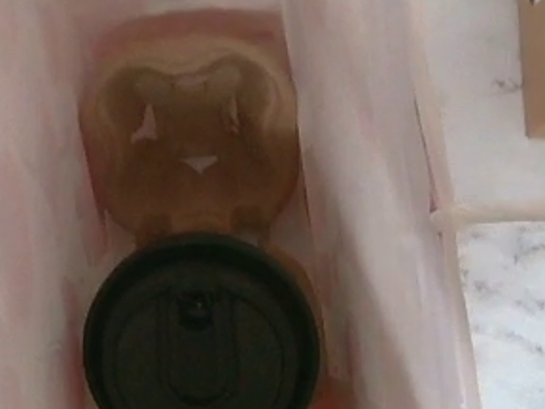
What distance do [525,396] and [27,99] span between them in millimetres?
296

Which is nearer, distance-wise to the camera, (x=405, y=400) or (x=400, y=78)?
(x=400, y=78)

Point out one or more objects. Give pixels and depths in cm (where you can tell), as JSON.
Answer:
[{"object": "bag", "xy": [371, 106]}, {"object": "takeout coffee", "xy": [201, 349], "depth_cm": 27.4}]

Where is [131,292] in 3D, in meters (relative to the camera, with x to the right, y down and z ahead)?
(-0.052, 0.032, 0.269)

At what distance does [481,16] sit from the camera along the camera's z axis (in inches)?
17.21

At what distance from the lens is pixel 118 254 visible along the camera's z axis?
0.403 metres

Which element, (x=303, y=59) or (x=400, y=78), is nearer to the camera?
(x=400, y=78)

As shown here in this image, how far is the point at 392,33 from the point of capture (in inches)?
7.14

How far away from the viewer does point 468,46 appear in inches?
17.11

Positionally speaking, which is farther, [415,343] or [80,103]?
[80,103]

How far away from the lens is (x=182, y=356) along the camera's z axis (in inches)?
10.80

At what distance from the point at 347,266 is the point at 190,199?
14.0 cm

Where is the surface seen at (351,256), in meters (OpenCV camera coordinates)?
(0.028, 0.019, 0.284)

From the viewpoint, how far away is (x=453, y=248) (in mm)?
163

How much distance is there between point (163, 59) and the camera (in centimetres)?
35.3

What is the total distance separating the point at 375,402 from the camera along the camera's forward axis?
27.1 centimetres

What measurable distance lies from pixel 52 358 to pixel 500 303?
0.252 meters
